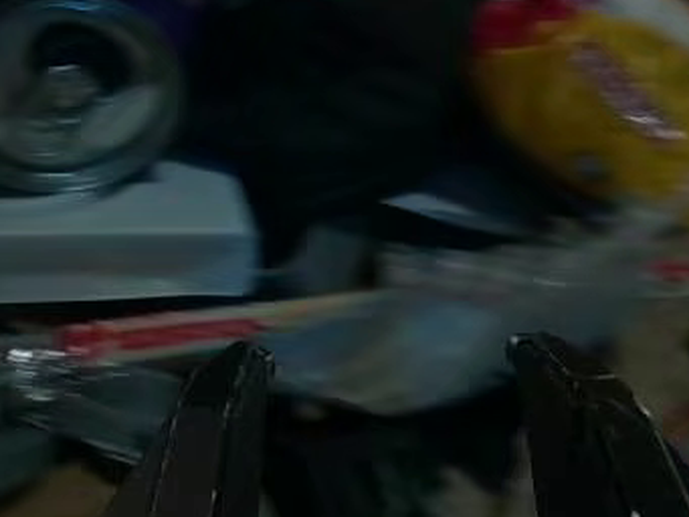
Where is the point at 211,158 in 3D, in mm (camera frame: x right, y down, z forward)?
(-35, -27, 218)

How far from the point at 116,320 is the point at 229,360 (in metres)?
0.106

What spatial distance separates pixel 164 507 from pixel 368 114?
177 mm

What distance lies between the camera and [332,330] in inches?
7.47

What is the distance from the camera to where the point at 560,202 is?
22.2 cm

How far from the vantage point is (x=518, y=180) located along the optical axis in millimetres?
238

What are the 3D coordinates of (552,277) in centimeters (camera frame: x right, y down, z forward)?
(4.8, 0.4, 19.2)

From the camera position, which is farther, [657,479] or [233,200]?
[233,200]

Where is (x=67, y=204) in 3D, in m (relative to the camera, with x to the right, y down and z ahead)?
(-0.068, -0.013, 0.200)

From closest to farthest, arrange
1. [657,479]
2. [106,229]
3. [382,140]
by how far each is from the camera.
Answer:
1. [657,479]
2. [106,229]
3. [382,140]

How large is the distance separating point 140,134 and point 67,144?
0.017 metres

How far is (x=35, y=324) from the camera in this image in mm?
200

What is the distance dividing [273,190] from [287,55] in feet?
0.170

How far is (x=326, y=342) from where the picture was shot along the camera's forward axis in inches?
7.48

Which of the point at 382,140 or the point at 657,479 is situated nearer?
the point at 657,479

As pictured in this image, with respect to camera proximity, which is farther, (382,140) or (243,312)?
(382,140)

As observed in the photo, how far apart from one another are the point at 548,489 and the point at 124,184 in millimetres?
143

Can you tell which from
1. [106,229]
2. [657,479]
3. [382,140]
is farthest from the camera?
[382,140]

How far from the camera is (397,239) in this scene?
0.238 m

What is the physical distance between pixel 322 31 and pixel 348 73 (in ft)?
0.074

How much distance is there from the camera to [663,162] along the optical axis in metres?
0.200

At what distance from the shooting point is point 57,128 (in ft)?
0.635

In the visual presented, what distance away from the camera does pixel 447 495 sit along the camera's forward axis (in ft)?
0.670
